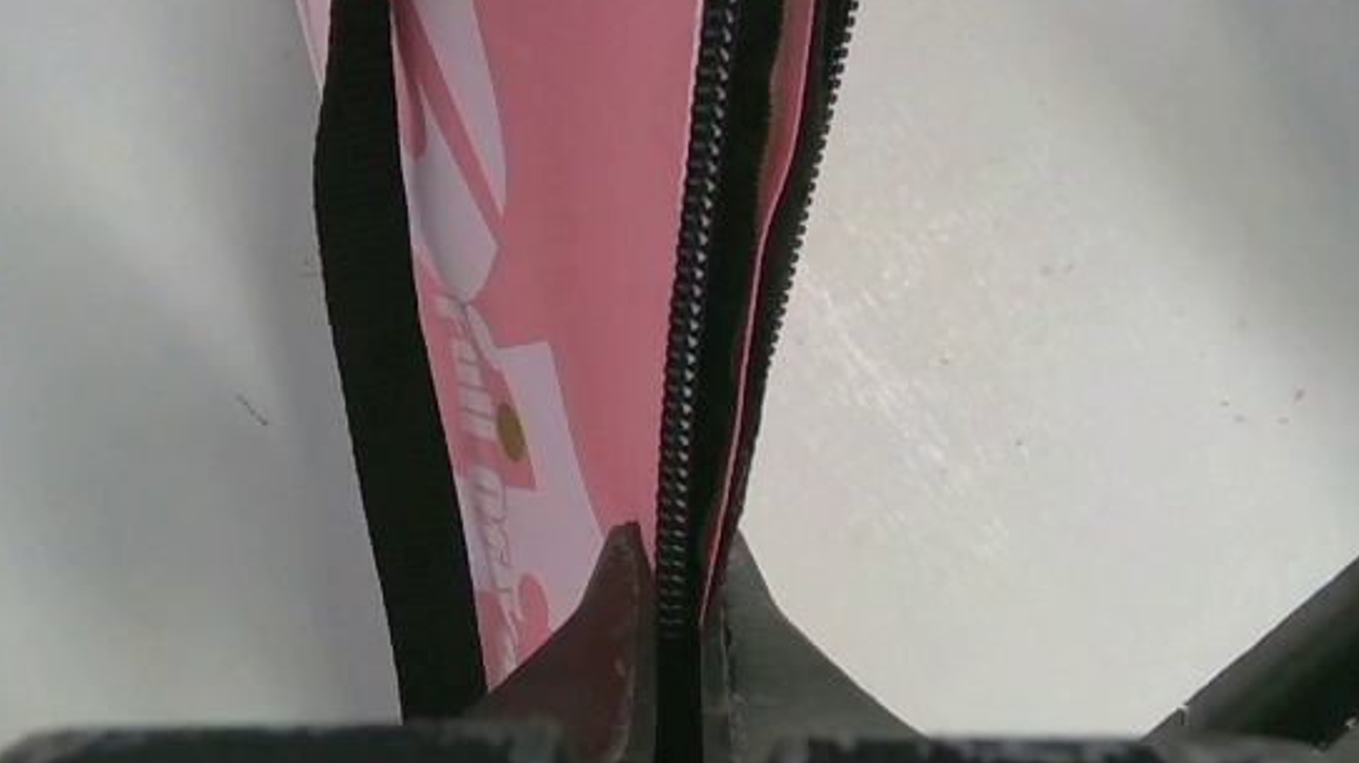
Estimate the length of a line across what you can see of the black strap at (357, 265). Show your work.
Actual span ≈ 2.2 cm
Edge pixels: (324, 270), (411, 259)
Apparent span = sqrt((411 - 324)^2 + (270 - 259)^2) = 88 px
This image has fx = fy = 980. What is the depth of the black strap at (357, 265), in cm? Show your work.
Depth = focal length * actual span / apparent span = 980 * 2.2 / 88 = 24.5 cm
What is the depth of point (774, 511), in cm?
27.0
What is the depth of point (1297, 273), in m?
0.29
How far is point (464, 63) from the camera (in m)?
0.19
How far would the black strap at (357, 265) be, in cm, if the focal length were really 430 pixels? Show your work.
Depth = focal length * actual span / apparent span = 430 * 2.2 / 88 = 10.8 cm
